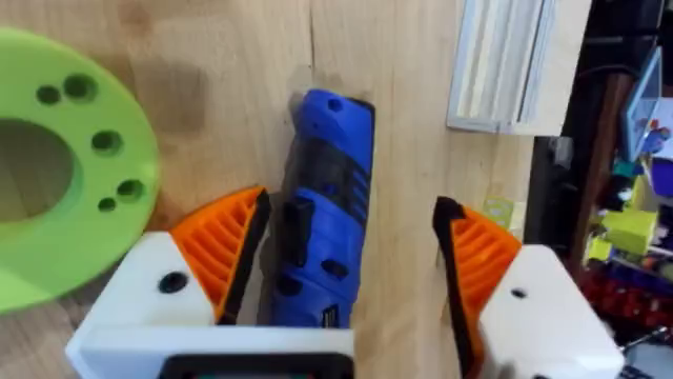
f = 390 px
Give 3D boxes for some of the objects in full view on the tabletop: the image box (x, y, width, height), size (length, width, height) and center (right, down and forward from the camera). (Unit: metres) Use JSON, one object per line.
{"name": "blue cordless screwdriver", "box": [271, 89, 104, 239], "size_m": [0.109, 0.037, 0.062], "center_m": [-0.008, 0.007, 0.190]}

